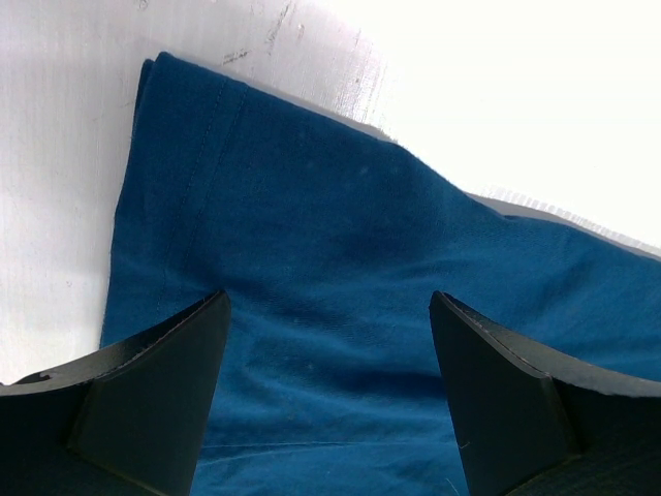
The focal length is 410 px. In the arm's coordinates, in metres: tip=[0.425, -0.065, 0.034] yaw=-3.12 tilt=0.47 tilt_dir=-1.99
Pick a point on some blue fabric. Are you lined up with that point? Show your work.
Blue fabric: pixel (310, 206)
Going straight down, the gripper lands at: (319, 279)
Gap right in the image ≈ -0.002 m
Gap up in the image ≈ 0.032 m
Image right, in the arm's axes = (cos(yaw), sin(yaw)) = (cos(-3.12), sin(-3.12)) = (-1.000, -0.022)
Image up, in the arm's axes = (-sin(yaw), cos(yaw)) = (0.022, -1.000)
Move = gap right × image right + gap up × image up = -0.002 × (-1.000, -0.022) + 0.032 × (0.022, -1.000) = (0.003, -0.032) m
New position = tip + move = (0.425, -0.065) + (0.003, -0.032) = (0.428, -0.097) m
Distance to move = √(0.003² + (-0.032)²) = 0.032 m
Lined up (within 0.02 m)? 0.032 ≥ 0.02, so no
